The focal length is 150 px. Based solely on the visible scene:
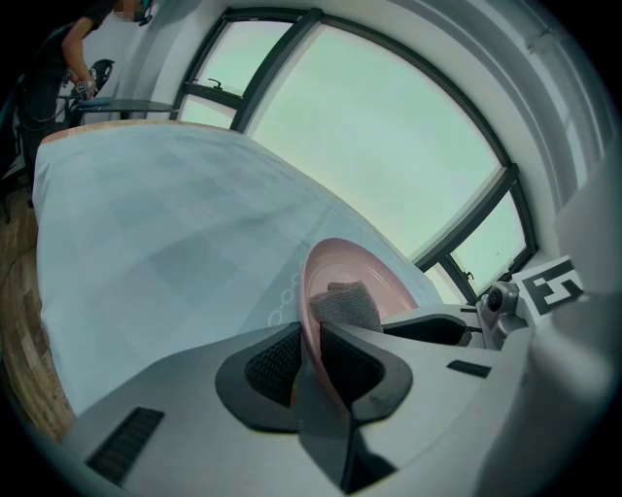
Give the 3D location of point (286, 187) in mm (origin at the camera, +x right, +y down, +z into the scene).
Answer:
(-59, -149, 335)

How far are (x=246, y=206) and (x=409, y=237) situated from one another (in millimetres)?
1037

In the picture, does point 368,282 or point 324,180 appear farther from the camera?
point 324,180

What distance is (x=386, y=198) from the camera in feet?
2.73

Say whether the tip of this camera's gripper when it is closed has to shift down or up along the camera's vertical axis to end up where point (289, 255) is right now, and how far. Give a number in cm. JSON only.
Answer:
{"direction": "up", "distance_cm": 4.6}

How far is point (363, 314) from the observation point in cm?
12.3

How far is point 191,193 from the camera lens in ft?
0.47

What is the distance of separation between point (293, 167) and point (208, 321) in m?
0.64

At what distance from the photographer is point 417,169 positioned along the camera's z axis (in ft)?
2.29

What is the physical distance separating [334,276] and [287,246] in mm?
73

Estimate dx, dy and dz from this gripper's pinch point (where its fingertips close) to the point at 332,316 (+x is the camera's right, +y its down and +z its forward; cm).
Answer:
(1.2, 0.8, 1.6)

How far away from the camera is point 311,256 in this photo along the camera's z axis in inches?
6.07

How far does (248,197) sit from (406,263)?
642 mm

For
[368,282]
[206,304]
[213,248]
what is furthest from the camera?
[368,282]

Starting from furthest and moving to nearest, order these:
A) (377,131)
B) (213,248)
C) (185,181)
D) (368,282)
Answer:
1. (377,131)
2. (368,282)
3. (185,181)
4. (213,248)

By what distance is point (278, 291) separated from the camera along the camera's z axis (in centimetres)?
13.1

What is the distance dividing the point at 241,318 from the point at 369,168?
0.96 metres

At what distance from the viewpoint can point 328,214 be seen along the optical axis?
37.6 centimetres

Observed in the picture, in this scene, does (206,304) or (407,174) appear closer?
(206,304)

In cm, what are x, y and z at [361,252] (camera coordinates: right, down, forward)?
(8.4, 0.5, 23.9)

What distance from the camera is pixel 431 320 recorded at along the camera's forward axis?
0.355 ft

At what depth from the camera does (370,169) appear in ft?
2.56

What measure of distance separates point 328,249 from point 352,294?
86mm

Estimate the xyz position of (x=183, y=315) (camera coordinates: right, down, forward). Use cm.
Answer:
(-8.1, 4.2, 7.2)

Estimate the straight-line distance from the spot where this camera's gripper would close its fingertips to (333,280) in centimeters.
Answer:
7.7

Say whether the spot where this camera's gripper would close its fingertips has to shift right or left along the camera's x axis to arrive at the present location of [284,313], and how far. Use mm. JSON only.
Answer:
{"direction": "left", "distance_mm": 31}

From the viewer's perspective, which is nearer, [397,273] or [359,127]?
[397,273]
